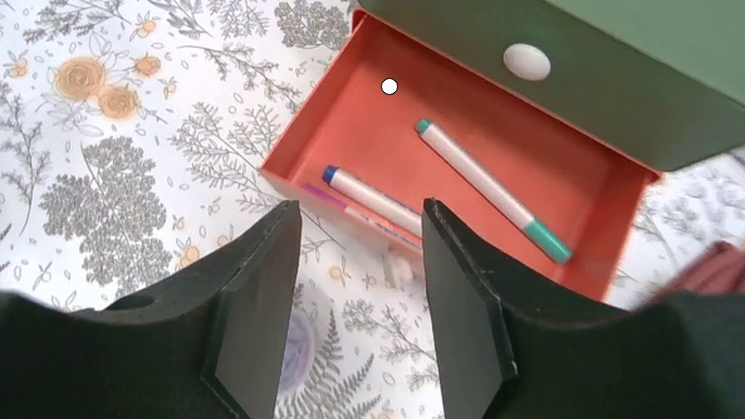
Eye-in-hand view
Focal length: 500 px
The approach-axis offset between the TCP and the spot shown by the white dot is 16.5 cm.
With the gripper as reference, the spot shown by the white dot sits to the right.
